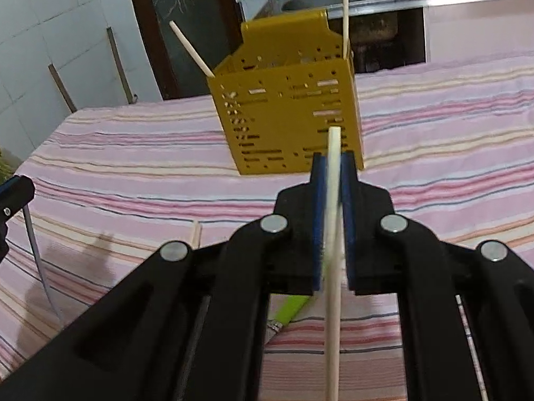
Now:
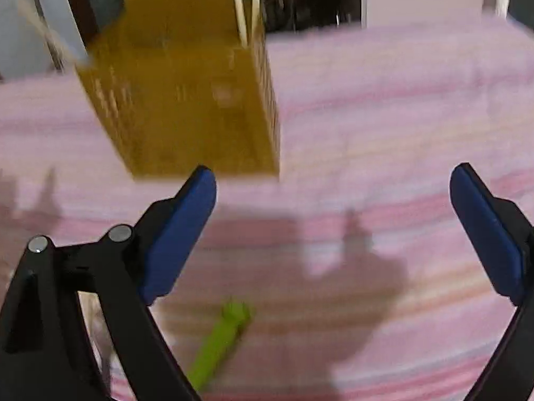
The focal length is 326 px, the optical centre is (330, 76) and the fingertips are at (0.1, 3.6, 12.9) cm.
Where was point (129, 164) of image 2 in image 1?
[239, 161]
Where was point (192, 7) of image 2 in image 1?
[294, 39]
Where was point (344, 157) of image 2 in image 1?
[413, 154]
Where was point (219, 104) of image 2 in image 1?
[321, 107]
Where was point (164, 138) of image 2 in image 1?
[272, 139]
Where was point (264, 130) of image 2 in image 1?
[354, 127]
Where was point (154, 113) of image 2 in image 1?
[265, 120]
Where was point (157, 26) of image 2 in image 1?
[267, 54]
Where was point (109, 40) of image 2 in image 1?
[227, 65]
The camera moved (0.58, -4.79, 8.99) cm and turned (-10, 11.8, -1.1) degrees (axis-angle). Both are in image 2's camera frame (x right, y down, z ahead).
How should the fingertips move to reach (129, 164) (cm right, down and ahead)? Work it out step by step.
In image 1: (239, 161)
Lens distortion: too large to triangulate
Depth ≈ 24.9 cm
Right of the camera ≈ -18.4 cm
Down from the camera ≈ 8.1 cm
Offset = (right, down, depth) − fingertips = (-18.4, 8.1, 24.9) − (0.1, 3.6, 12.9) = (-18.5, 4.5, 12.0) cm
Between the fingers? no
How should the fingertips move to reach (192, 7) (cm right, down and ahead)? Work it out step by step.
In image 1: (294, 39)
Lens distortion: too large to triangulate
Depth ≈ 25.8 cm
Right of the camera ≈ -11.9 cm
Down from the camera ≈ -5.9 cm
Offset = (right, down, depth) − fingertips = (-11.9, -5.9, 25.8) − (0.1, 3.6, 12.9) = (-12.0, -9.5, 12.9) cm
Between the fingers? no
